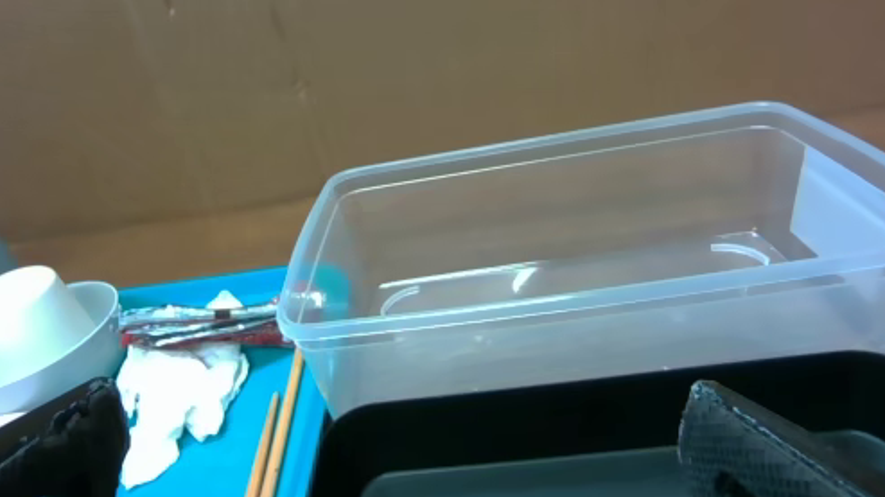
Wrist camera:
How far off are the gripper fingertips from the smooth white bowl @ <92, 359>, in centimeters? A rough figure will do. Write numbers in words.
thirty-seven centimetres
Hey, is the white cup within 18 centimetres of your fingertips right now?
nope
